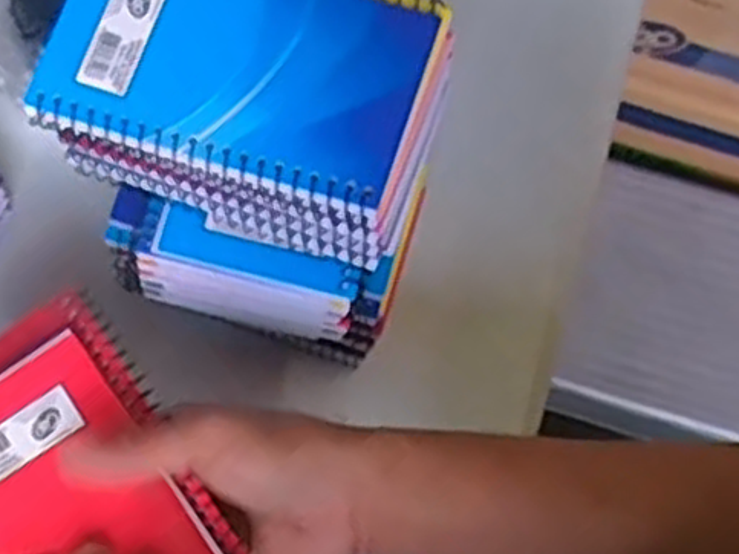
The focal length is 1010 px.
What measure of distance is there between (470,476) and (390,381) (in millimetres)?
142

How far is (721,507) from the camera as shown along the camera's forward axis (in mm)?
341

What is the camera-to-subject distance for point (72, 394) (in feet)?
1.235

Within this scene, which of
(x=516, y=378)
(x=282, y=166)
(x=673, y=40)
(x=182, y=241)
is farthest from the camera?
(x=673, y=40)

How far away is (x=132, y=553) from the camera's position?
35.5cm

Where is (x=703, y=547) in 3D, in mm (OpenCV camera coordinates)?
(104, 86, 334)

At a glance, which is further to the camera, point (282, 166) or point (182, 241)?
point (182, 241)

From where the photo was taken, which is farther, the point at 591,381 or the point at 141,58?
the point at 591,381

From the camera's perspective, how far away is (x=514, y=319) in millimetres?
530

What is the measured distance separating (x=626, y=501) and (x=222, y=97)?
194 millimetres

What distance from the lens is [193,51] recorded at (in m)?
0.362

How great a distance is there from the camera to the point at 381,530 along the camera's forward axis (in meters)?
0.364

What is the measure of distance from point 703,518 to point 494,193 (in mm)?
247

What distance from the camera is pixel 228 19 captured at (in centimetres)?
36.7

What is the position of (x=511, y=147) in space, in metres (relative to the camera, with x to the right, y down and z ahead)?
(0.073, -0.068, 0.562)

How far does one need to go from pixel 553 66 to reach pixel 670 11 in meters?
0.372

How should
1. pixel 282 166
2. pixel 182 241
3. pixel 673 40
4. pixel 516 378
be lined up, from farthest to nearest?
pixel 673 40 → pixel 516 378 → pixel 182 241 → pixel 282 166

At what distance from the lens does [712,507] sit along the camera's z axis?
1.122 feet

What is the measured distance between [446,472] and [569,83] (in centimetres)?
29.0

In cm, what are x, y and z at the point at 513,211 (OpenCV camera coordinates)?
(7.3, -3.3, 55.4)

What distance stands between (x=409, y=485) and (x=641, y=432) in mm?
657

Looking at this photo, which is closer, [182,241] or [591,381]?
[182,241]

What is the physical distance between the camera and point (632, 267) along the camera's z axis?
0.974 meters
